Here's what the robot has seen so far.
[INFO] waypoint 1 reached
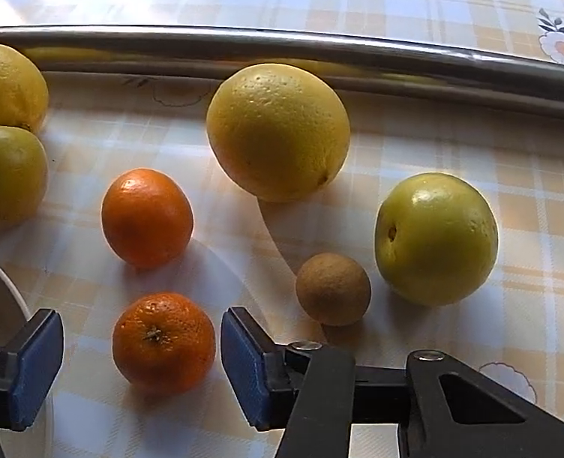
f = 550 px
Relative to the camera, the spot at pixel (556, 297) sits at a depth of 21 centimetres.
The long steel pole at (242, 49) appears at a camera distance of 27 centimetres.
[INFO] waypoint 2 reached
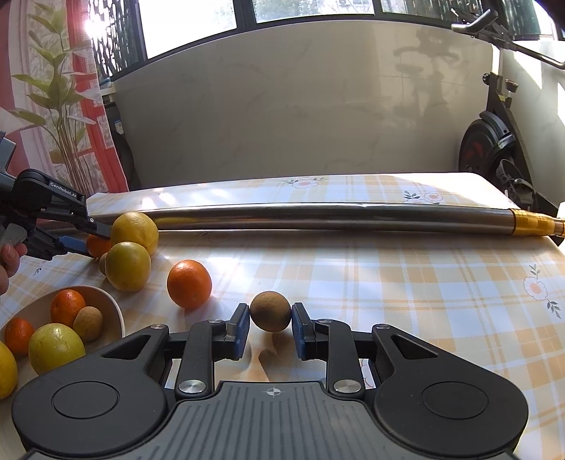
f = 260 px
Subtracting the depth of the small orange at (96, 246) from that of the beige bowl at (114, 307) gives -11 centimetres.
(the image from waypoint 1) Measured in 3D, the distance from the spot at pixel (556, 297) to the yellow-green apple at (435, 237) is 8 centimetres.
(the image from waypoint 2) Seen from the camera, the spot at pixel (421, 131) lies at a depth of 109 centimetres.
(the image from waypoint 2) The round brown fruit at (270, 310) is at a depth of 13 centimetres.
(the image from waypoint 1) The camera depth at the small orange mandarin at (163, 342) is 17 centimetres.
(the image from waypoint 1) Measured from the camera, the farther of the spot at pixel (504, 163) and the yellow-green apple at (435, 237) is the spot at pixel (504, 163).
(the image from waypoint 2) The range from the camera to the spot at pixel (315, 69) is 107 centimetres.
